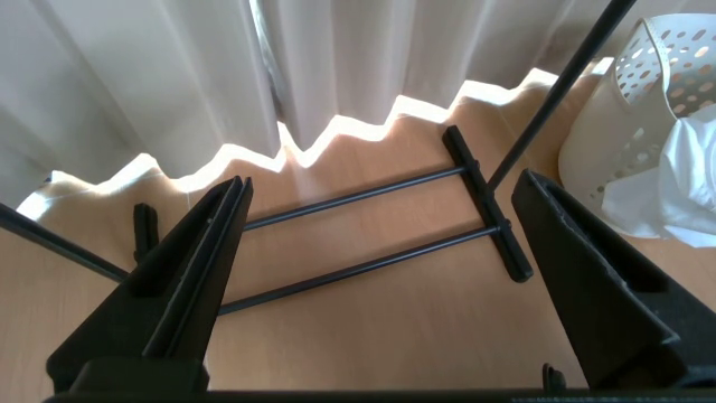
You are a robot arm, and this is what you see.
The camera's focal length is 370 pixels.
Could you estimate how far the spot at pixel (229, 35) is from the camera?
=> 58.8 centimeters
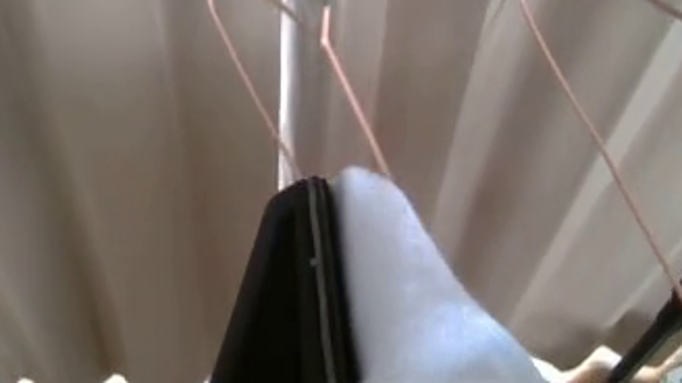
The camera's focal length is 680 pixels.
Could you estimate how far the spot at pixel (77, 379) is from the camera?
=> 128.8 centimeters
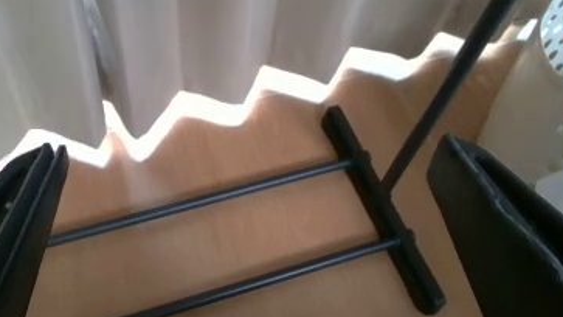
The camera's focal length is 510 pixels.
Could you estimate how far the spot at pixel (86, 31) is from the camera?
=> 68.5 centimeters
